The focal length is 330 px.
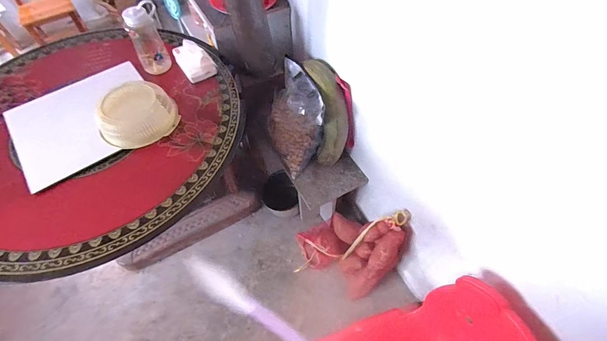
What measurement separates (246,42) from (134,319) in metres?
1.119

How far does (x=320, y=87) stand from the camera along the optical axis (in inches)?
42.44

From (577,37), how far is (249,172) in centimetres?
115.9

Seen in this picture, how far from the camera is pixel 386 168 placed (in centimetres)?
118.9

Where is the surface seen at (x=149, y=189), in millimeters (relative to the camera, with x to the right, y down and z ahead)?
(-459, 57, 973)

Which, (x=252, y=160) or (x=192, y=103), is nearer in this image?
(x=192, y=103)

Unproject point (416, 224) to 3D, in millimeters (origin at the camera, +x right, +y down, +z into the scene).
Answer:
(375, 177, 1081)

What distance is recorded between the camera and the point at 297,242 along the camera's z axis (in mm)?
1417

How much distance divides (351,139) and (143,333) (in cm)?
104.5

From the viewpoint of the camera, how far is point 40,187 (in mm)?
849

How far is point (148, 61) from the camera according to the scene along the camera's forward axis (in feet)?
3.523

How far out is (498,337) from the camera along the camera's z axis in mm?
748

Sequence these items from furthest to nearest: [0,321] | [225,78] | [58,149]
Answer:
[0,321], [225,78], [58,149]

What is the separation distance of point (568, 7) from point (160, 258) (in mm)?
1502

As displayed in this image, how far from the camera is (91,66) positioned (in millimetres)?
1121

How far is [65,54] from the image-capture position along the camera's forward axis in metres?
1.166

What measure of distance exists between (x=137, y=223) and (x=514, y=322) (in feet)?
2.960

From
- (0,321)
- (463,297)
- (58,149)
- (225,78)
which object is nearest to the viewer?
(463,297)

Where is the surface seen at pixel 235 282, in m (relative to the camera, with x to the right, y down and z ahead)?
(-0.280, 0.466, 1.353)

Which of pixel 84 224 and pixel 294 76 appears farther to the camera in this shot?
pixel 294 76

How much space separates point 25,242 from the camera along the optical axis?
88.3 cm

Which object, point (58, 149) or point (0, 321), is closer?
point (58, 149)

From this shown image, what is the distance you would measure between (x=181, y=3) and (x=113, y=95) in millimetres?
1019
